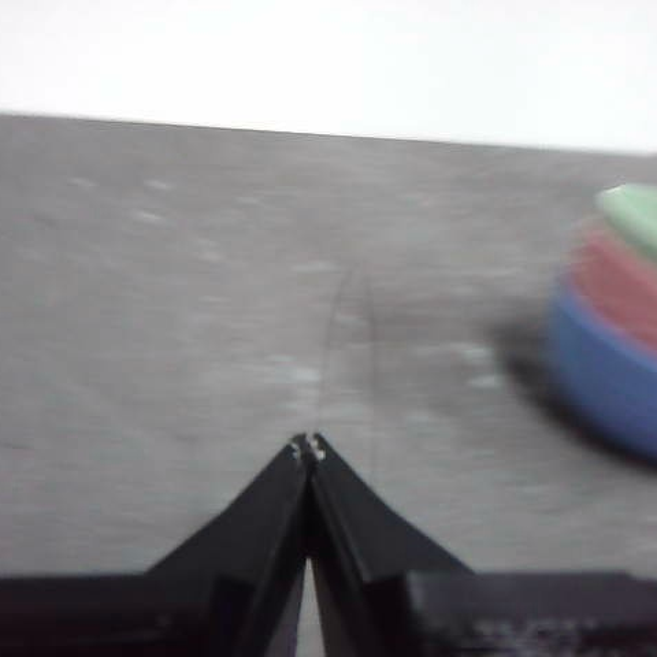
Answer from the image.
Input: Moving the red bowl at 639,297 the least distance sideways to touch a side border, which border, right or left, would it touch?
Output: right
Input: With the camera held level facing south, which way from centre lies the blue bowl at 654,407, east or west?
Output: west
